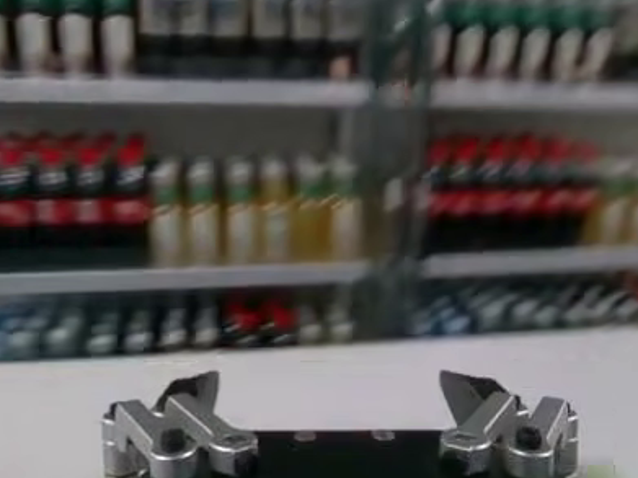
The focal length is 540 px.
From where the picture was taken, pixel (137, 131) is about 1309 millimetres away.
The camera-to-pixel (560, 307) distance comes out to 1322 millimetres.
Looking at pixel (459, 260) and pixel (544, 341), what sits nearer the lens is pixel (544, 341).
